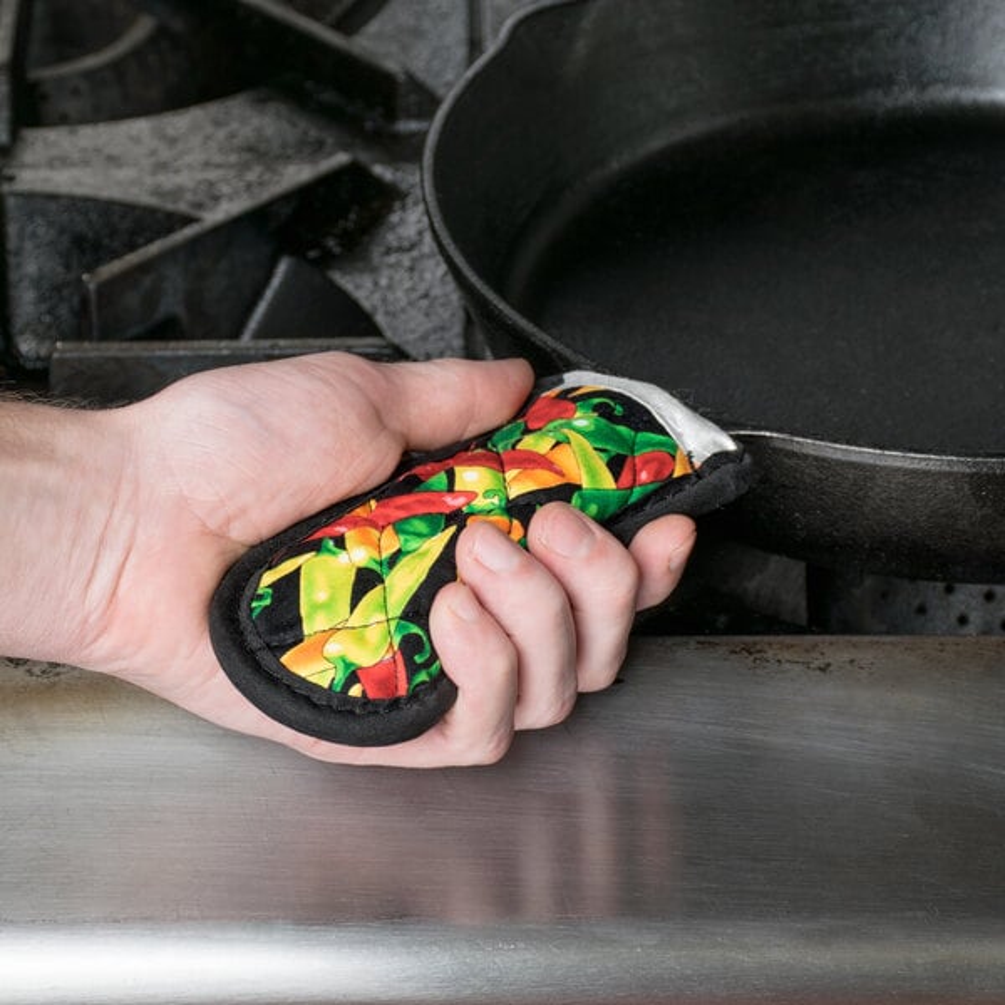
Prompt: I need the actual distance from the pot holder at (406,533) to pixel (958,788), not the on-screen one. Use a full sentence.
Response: Pixel (958,788) lies at a distance from the pot holder at (406,533) of about 161 millimeters.

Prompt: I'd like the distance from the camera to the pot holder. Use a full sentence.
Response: The camera's distance to the pot holder comes out to 534 millimeters.

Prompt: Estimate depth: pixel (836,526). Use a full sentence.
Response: The distance from the camera to pixel (836,526) is 559 millimeters.

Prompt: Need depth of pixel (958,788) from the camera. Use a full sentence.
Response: Along the camera's viewing axis, pixel (958,788) is 536 millimeters out.

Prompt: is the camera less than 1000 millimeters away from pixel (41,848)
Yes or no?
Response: Yes

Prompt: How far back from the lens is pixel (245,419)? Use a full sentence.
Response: From the viewpoint of this photo, pixel (245,419) is 579 millimeters away.

